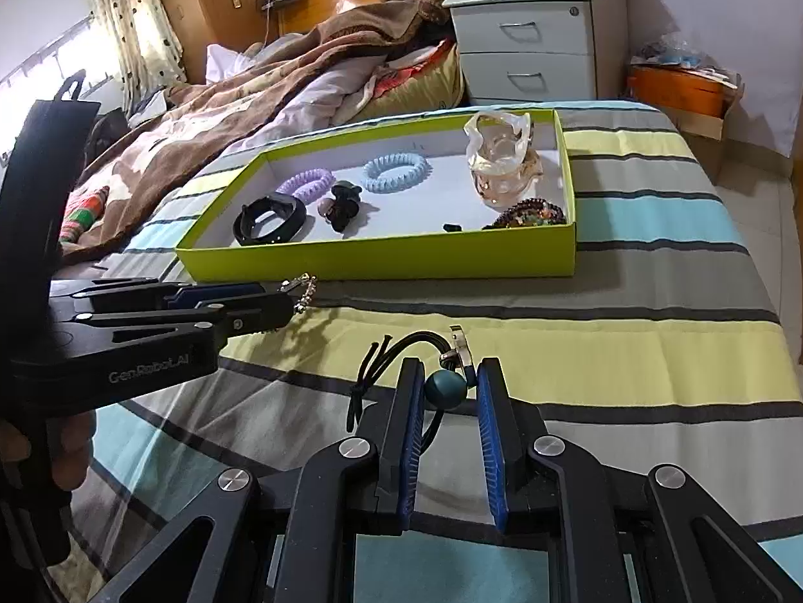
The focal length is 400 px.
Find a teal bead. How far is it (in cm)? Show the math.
Pixel: (443, 387)
Edge pixels: (441, 409), (450, 370)
Apparent span = sqrt((450 - 441)**2 + (409 - 370)**2) = 40 px
Physical span ~ 1.2 cm
Distance = focal length * physical span / apparent span = 400 * 1.2 / 40 = 12.0 cm
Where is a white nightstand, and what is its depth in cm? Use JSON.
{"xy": [533, 41], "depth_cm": 85.1}
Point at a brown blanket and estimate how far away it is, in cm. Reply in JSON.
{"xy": [158, 157], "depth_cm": 73.6}
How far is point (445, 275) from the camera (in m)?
0.21
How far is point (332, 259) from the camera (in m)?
0.22
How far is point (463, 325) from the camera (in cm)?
19.0
